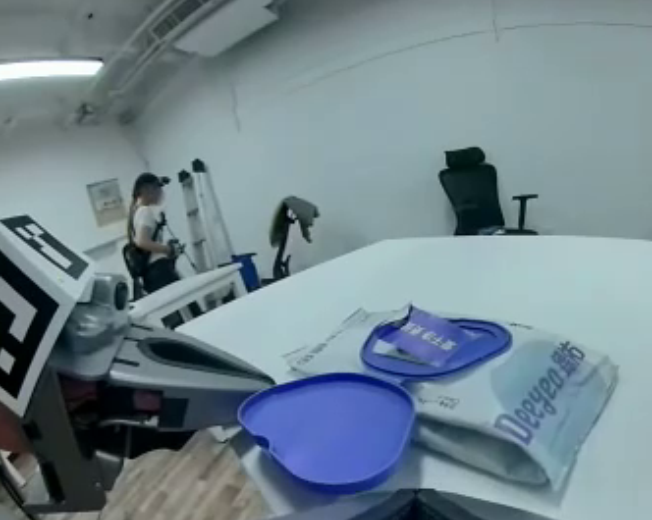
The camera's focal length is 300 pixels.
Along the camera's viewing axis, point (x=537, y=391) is 10.3 cm out.
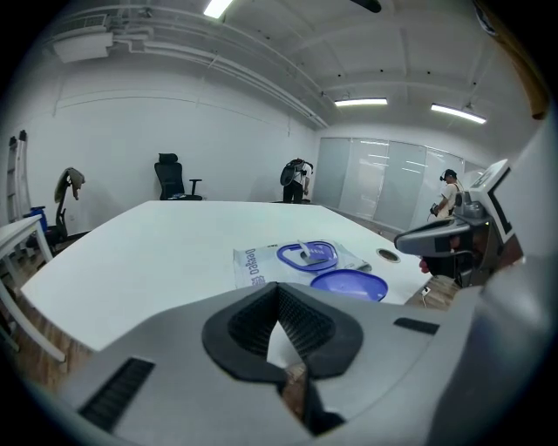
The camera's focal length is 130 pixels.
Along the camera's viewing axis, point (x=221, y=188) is 245.5 cm out.
